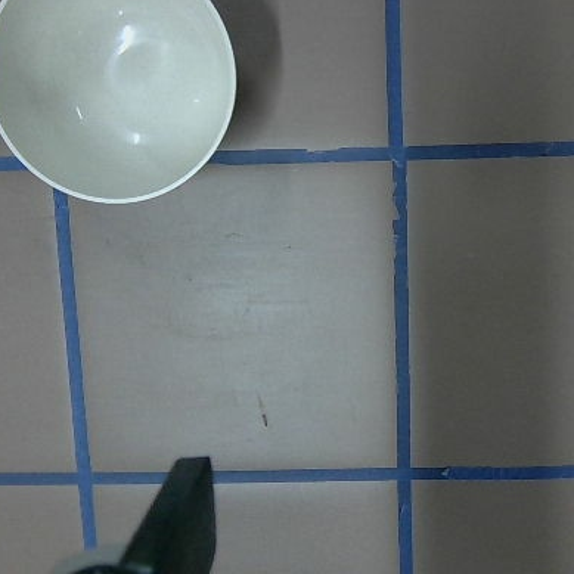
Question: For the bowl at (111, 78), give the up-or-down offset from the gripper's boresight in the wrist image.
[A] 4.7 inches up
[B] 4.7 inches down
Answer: [A] 4.7 inches up

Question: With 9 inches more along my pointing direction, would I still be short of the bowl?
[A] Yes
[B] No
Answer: [A] Yes

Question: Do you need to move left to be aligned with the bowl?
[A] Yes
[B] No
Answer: [A] Yes

